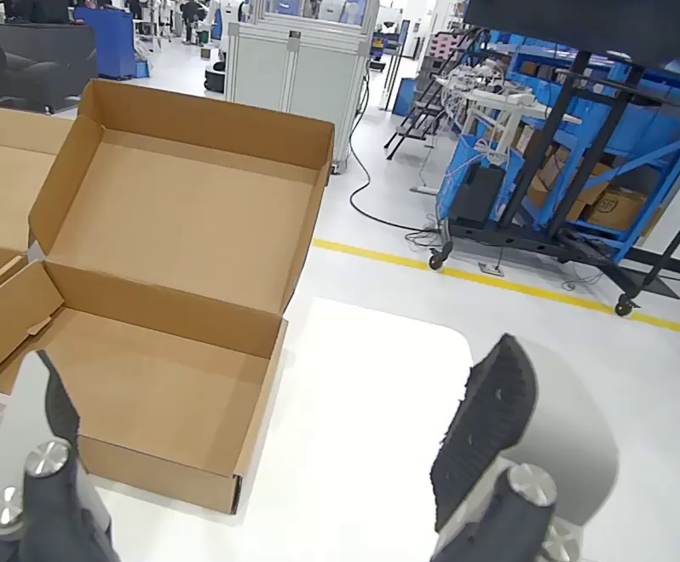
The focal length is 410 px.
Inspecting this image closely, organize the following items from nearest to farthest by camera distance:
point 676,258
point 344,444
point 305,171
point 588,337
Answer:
point 344,444, point 305,171, point 588,337, point 676,258

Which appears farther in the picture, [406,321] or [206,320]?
[406,321]

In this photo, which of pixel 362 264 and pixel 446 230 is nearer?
pixel 362 264

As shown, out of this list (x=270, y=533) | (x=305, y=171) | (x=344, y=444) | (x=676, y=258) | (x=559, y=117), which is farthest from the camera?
(x=676, y=258)

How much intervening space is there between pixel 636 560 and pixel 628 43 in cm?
179.0

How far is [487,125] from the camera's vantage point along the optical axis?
2.42 metres

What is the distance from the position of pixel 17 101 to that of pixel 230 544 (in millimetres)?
3880

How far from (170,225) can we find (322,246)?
1.59 meters

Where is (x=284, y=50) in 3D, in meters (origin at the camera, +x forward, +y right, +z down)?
(2.707, -0.370, -1.467)

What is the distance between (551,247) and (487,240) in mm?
328

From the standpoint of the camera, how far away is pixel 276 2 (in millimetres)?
2705

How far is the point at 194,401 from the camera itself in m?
0.41

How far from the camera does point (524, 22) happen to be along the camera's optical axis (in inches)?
68.55

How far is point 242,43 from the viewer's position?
2.66m

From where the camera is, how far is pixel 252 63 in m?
2.73

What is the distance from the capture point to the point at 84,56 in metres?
3.07

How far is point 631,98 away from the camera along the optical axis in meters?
2.05

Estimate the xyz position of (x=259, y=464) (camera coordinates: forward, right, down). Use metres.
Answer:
(0.379, -0.080, 0.181)

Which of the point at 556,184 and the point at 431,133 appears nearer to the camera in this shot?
the point at 556,184

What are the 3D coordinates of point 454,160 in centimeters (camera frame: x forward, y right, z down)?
(269.6, 67.8, -72.7)

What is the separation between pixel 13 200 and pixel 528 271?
228.6 centimetres

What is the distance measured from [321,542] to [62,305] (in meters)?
0.42

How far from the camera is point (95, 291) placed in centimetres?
46.0
